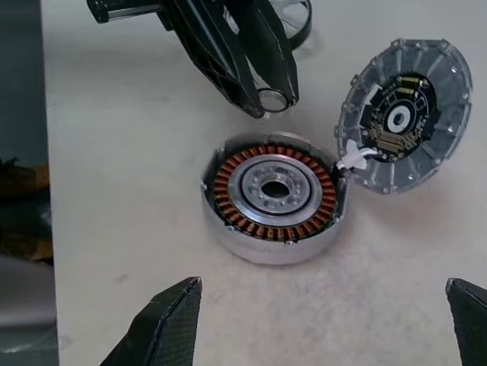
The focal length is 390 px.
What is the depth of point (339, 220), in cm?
22.4
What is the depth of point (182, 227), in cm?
23.9
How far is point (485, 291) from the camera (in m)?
0.093
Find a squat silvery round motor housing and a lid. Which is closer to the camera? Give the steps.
Squat silvery round motor housing: pixel (273, 188), depth ≈ 23.9 cm
Lid: pixel (404, 114), depth ≈ 21.4 cm
Comparison: 21.4 < 23.9
Closer: lid
